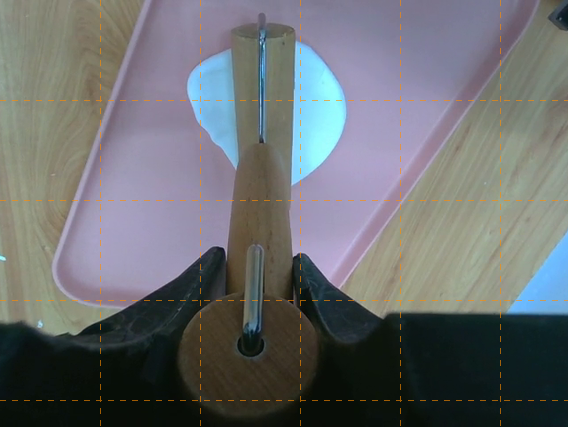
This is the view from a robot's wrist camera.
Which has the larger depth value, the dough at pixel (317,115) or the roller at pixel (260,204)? The dough is more distant.
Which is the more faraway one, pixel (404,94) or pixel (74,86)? The more distant is pixel (404,94).
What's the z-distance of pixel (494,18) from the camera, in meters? Roughly 0.252 meters from the viewpoint.
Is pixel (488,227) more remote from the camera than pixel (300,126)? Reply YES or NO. YES
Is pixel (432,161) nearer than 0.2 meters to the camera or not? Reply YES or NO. NO
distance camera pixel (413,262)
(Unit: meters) Maybe 0.382 meters.
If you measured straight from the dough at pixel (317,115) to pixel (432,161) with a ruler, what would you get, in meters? It's about 0.118 meters.
